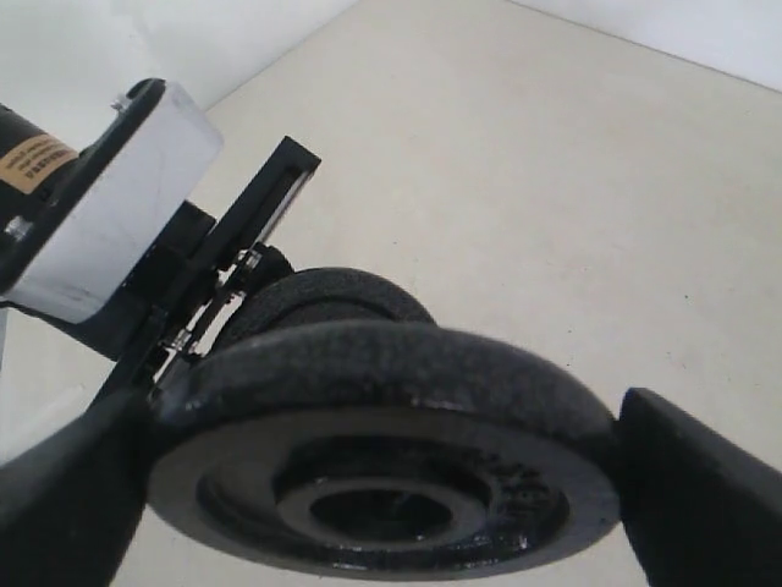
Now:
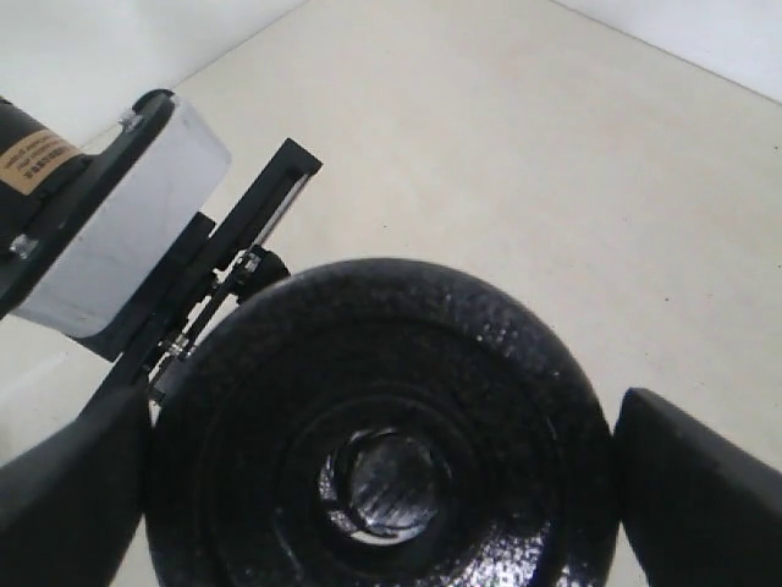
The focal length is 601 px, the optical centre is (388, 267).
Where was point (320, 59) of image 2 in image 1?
[327, 87]
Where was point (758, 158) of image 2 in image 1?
[769, 150]
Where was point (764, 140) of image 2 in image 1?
[774, 132]
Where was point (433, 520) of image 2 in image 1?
on the gripper
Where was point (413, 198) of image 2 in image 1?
[422, 213]
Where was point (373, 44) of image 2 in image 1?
[377, 70]
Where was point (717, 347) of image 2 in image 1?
[741, 341]
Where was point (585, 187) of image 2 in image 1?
[595, 191]
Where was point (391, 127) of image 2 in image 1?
[398, 146]
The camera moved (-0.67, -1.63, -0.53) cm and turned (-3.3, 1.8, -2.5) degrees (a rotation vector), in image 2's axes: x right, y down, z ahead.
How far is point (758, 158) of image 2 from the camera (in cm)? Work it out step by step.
Match in image 1: (769, 150)
Lens distortion: small
With the camera's turn undone = (769, 150) rotated by (3.3, -1.8, 2.5) degrees = (753, 133)
Shift in y = 133 - 158 = -25 px
Pixels from centre = 133 - 267 = -134 px
Depth = (focal length · move down - pixels from centre · move ahead) / shift = (601 · (-1.63) - (-134) · (-0.53)) / (-25) = (-979.63 - 71.02) / (-25) = -1050.65 / (-25) = 42.0 cm
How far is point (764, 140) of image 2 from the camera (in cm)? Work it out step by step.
Match in image 1: (774, 132)
Lens distortion: small
With the camera's turn undone = (774, 132) rotated by (3.3, -1.8, 2.5) degrees = (759, 115)
Shift in y = 115 - 140 = -25 px
Pixels from centre = 115 - 267 = -152 px
Depth = (focal length · move down - pixels from centre · move ahead) / shift = (601 · (-1.63) - (-152) · (-0.53)) / (-25) = (-979.63 - 80.56) / (-25) = -1060.19 / (-25) = 42.4 cm
